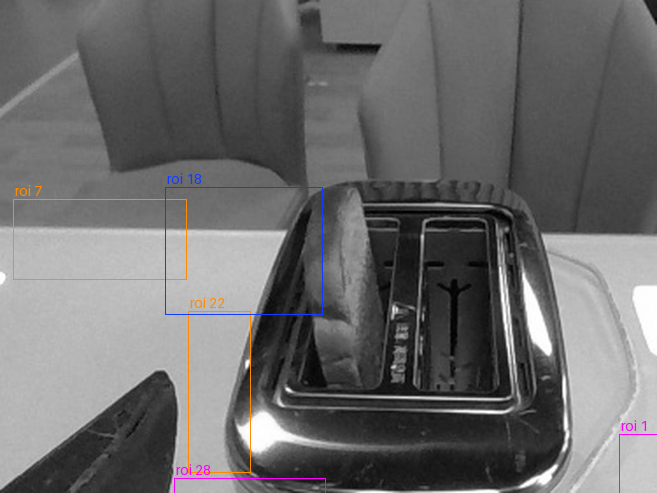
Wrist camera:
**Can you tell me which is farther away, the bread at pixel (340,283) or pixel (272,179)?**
pixel (272,179)

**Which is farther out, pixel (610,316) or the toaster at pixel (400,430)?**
pixel (610,316)

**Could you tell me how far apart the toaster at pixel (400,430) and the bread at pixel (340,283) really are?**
7.8 cm

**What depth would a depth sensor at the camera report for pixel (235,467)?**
29.4 cm

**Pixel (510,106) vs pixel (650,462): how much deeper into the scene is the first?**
62.0 cm

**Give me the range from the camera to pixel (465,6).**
105.1 cm

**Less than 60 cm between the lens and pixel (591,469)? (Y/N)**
Y

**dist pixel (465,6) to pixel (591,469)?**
77.8 cm

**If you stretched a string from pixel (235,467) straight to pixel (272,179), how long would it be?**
119.9 cm

